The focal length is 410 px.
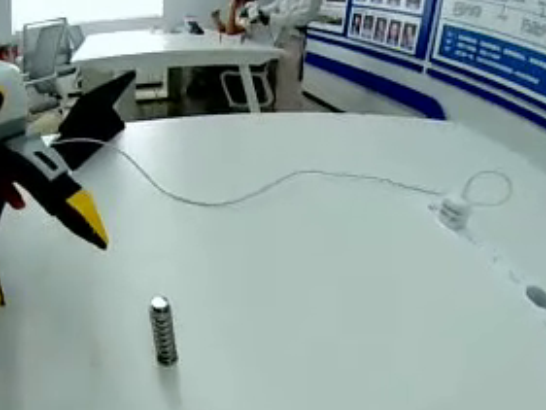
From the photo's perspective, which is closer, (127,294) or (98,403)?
(98,403)

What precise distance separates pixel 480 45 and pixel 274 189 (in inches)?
94.44

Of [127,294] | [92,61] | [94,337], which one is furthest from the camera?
[92,61]

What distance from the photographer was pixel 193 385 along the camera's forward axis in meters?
0.272

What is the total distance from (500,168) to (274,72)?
209.2 centimetres

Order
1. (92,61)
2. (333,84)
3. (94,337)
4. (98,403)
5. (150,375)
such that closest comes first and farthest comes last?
(98,403) < (150,375) < (94,337) < (92,61) < (333,84)

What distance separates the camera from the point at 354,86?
370.4 centimetres

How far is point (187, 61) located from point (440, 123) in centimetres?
149.0

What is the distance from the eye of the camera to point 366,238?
478 mm

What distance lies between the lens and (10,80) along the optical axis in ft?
0.835

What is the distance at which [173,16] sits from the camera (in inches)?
164.04

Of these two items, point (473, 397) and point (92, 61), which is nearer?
point (473, 397)

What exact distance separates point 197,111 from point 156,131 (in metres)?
2.116

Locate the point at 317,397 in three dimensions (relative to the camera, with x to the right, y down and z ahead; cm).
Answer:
(3.3, 13.9, 27.2)

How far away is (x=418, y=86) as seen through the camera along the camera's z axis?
9.552 feet

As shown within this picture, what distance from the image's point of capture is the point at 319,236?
471 mm

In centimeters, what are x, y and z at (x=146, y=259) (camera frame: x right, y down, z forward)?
(-13.0, 5.3, 40.4)

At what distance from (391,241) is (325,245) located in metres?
0.086

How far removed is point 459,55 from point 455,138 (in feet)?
6.253

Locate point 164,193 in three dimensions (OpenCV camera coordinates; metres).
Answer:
(-0.145, -0.019, 0.537)

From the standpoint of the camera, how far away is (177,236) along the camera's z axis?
1.467 ft

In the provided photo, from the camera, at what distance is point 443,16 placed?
2527mm

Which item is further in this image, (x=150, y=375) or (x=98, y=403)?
(x=150, y=375)
